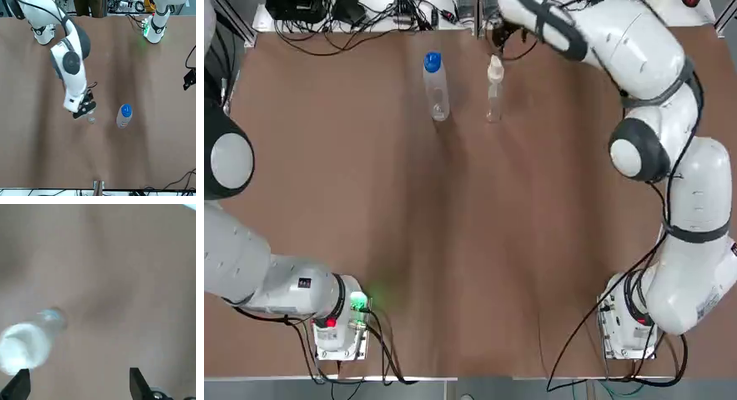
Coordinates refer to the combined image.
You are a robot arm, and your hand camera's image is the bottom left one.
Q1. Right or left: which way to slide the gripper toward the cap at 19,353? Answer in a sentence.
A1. With respect to the fingers, the cap at 19,353 is located on the left.

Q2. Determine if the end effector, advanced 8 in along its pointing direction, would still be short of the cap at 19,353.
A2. nope

